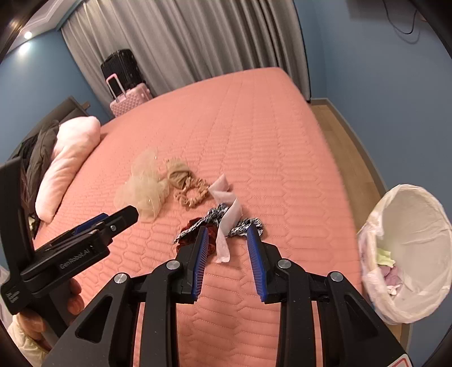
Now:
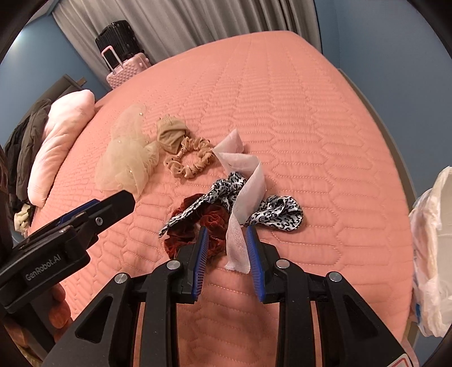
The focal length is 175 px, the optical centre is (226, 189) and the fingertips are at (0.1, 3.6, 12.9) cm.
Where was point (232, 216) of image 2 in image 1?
[219, 230]
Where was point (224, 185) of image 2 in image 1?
[215, 212]
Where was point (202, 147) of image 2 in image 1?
[201, 185]
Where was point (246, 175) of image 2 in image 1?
[229, 205]
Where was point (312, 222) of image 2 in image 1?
[271, 234]
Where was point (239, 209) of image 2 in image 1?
[224, 225]
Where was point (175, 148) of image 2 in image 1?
[181, 185]
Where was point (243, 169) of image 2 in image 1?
[227, 202]
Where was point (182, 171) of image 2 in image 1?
[187, 202]
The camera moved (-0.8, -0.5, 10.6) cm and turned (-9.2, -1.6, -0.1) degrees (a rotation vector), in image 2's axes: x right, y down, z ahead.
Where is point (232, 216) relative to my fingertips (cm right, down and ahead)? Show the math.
Match in image 1: (219, 230)
Lens distortion: small
With the camera's turn undone = (219, 230) rotated by (9.2, 1.6, 0.1) degrees = (224, 201)
Disparity in y = 201 - 216 = -15 px
Pixels from centre = 201 - 189 = 12 px
Depth = (focal length * move down - pixels from centre * move ahead) / disparity = (175 * (-0.5) - 12 * 10.6) / (-15) = (-87.5 - 127.2) / (-15) = -214.7 / (-15) = 14.3 cm
Right of the camera = (x - centre x) * depth / focal length = (232 - 226) * 14.3 / 175 = 0.5 cm
Down from the camera = (y - centre y) * depth / focal length = (216 - 189) * 14.3 / 175 = 2.2 cm
From the fingertips = (right, down, depth) - fingertips = (0.5, 2.2, 14.3) - (0.1, 3.6, 12.9) = (0.4, -1.4, 1.4) cm
Between the fingers? no
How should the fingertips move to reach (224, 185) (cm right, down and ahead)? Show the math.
Match in image 1: (215, 212)
Lens distortion: small
With the camera's turn undone = (215, 212) rotated by (9.2, 1.6, 0.1) degrees = (220, 184)
Disparity in x = 220 - 224 = -4 px, too small to triangulate
Depth by eye ~ 17.2 cm
Right of the camera = (x - centre x) * depth / focal length = (224 - 226) * 17.2 / 175 = -0.2 cm
Down from the camera = (y - centre y) * depth / focal length = (185 - 189) * 17.2 / 175 = -0.4 cm
From the fingertips = (right, down, depth) - fingertips = (-0.2, -0.4, 17.2) - (0.1, 3.6, 12.9) = (-0.3, -4.0, 4.3) cm
Between the fingers? no
